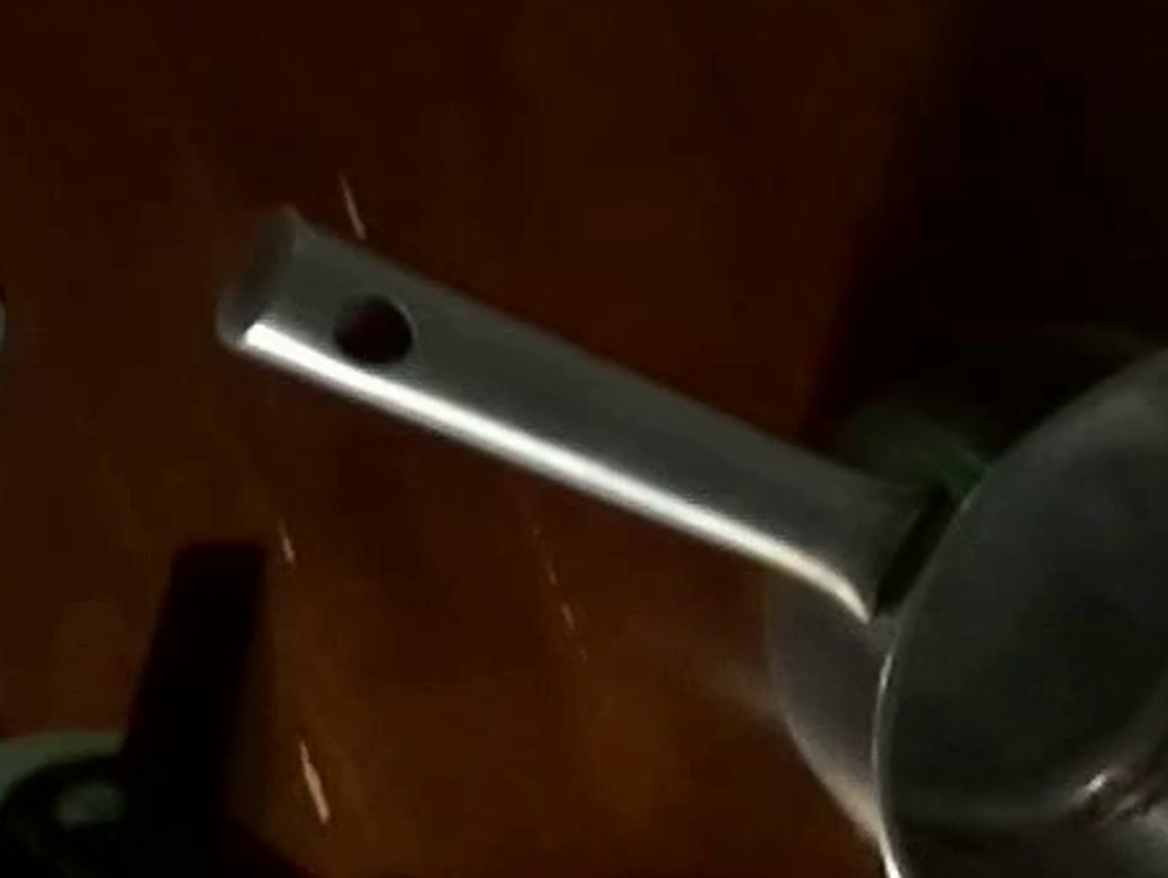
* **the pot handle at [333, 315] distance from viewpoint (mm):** 291
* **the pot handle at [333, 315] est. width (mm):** 22
